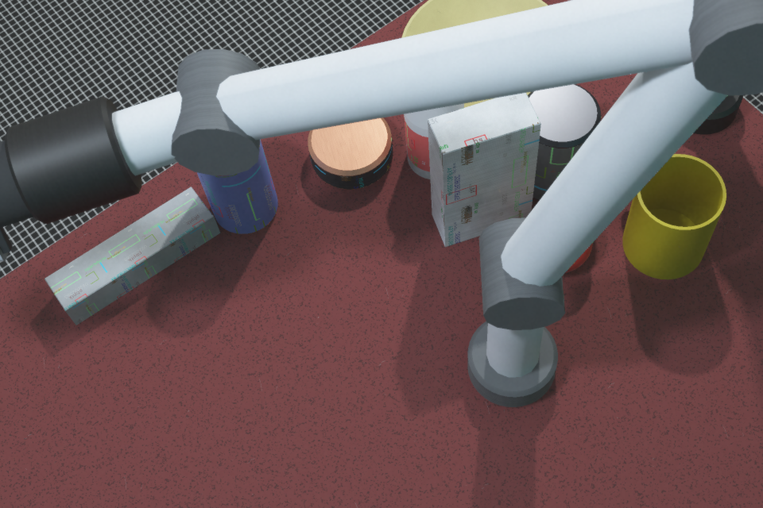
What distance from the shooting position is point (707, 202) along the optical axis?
41.29 inches

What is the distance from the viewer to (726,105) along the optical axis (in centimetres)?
111.9

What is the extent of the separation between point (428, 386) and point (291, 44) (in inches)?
52.42

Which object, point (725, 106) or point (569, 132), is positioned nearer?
point (569, 132)

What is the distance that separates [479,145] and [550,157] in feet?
0.36

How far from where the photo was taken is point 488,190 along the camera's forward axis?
1033 millimetres

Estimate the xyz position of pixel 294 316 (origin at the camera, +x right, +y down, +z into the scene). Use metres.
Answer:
(-0.084, 0.060, 1.082)

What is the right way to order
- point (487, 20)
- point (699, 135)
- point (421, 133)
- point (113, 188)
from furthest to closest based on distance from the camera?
point (699, 135), point (421, 133), point (113, 188), point (487, 20)

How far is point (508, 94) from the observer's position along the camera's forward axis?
667 mm

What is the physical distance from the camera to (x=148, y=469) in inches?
40.23

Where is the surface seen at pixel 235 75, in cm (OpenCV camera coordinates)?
(-10.1, -12.4, 78.0)

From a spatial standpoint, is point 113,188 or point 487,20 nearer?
point 487,20

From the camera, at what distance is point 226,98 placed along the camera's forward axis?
767 millimetres

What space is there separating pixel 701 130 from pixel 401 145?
11.97 inches

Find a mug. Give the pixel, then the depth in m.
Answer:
(675,204), 1.093 m

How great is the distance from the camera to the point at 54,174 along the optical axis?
0.77m

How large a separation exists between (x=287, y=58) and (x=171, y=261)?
1180 millimetres

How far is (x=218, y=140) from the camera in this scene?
773mm
